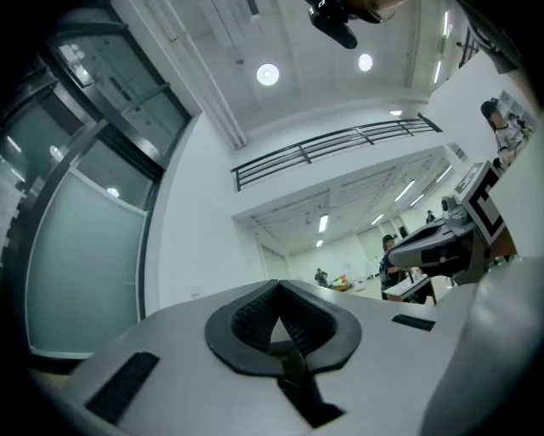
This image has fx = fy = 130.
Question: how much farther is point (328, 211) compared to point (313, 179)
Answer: 1.27 meters

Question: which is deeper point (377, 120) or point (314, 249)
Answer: Point (314, 249)

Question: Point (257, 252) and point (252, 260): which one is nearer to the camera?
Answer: Point (252, 260)

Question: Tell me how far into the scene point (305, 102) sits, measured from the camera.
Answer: 2.81 meters

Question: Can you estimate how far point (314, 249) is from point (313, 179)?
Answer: 5.17 meters

